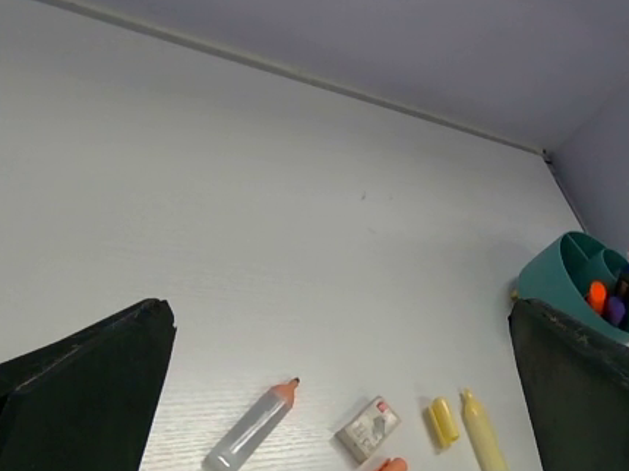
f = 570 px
Teleop here, how wide is the white eraser so I can set the jaws? Report lengths in metres.
about 0.029 m
How far does the white eraser at [366, 432] sit from the orange highlighter at [597, 296]? Report lengths in metres.
about 0.330 m
Could you figure out which of the white eraser and the orange highlighter at [597, 296] is farther away?
the orange highlighter
